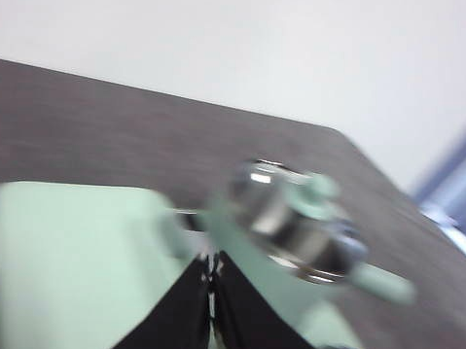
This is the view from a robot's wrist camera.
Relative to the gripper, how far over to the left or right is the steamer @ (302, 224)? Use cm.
right: 8.1
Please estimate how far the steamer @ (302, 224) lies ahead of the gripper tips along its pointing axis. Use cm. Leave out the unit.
25.2
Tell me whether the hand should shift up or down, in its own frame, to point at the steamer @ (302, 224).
down
